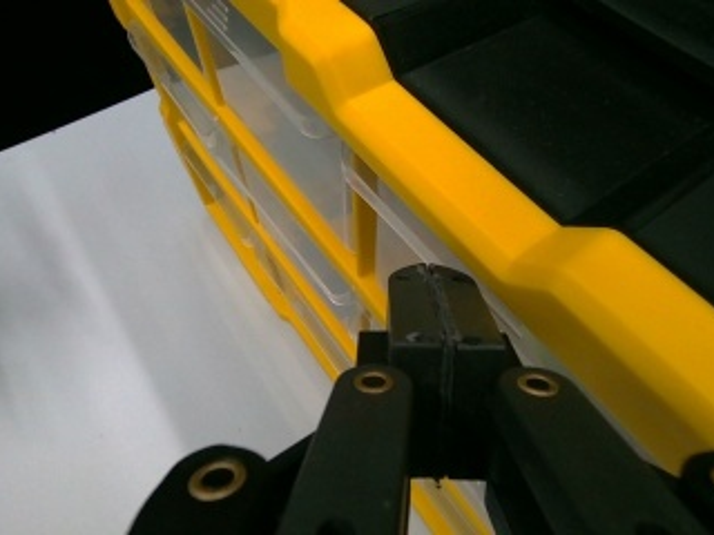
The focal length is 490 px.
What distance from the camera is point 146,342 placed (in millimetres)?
413

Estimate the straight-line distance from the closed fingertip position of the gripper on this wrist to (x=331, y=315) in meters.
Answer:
0.175

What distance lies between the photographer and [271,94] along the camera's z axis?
13.6cm

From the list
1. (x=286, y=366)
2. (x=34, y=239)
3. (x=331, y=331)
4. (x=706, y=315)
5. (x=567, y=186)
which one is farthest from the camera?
(x=34, y=239)

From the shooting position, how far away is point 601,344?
6.9cm

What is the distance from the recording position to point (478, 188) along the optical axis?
0.092 m

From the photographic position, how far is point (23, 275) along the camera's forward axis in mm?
451

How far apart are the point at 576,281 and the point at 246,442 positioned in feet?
1.121

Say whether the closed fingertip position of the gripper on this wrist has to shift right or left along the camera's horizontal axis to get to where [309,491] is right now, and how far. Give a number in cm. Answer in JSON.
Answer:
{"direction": "left", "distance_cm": 1.9}

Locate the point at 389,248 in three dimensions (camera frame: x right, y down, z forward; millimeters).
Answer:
(11, -6, 165)

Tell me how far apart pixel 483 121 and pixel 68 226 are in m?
0.486

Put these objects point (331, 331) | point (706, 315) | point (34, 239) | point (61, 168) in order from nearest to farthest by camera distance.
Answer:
point (706, 315) → point (331, 331) → point (34, 239) → point (61, 168)

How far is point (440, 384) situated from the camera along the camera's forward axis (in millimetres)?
80

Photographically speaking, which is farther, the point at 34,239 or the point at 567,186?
the point at 34,239

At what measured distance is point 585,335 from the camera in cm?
7.1

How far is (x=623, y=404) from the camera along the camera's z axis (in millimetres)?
58

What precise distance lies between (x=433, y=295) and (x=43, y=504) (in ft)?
1.248

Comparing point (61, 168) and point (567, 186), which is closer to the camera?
point (567, 186)

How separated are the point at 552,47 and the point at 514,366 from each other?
0.080 metres

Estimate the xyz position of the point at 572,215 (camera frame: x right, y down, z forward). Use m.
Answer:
(0.039, -0.010, 0.087)

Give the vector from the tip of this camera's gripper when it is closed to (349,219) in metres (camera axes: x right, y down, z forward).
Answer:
(-0.016, -0.023, 0.054)

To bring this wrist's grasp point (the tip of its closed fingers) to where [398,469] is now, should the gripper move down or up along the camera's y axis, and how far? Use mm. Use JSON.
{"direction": "down", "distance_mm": 17}

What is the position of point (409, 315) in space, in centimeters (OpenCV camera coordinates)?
(1.0, 0.9, 9.0)

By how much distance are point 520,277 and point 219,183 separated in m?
0.305

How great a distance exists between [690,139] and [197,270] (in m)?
0.412

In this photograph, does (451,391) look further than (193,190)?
No

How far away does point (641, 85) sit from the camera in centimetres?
10.6
